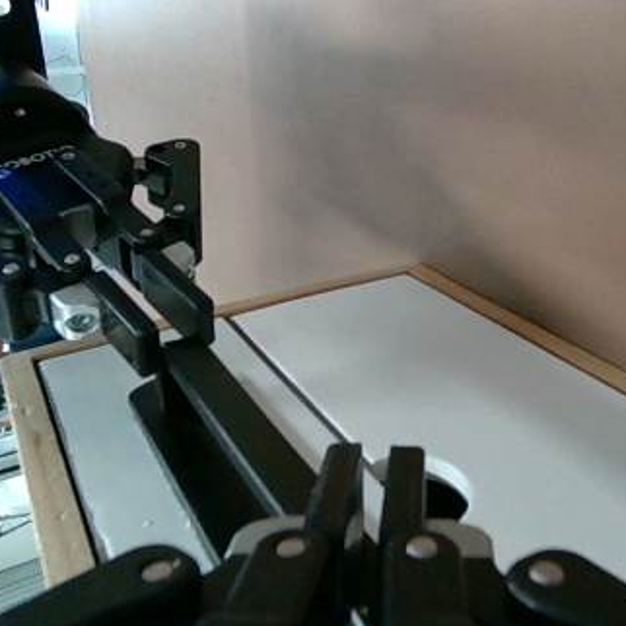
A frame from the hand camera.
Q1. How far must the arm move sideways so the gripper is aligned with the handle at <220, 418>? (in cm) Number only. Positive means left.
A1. 5

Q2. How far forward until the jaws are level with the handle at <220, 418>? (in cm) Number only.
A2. 4

